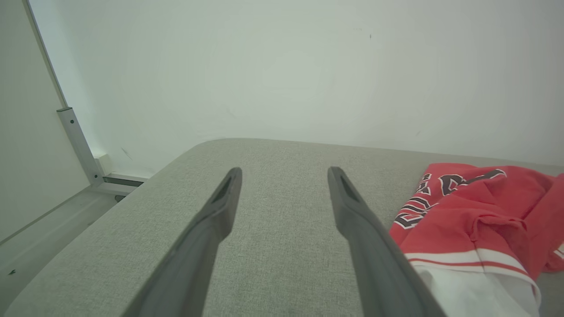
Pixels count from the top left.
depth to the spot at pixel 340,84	24.5 inches
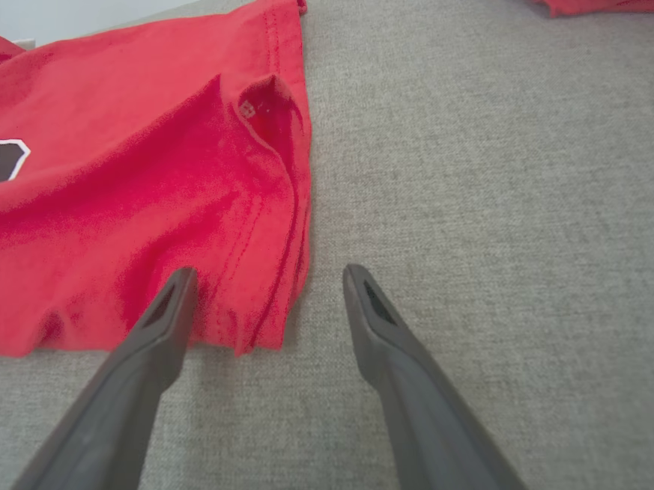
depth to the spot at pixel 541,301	4.3 inches
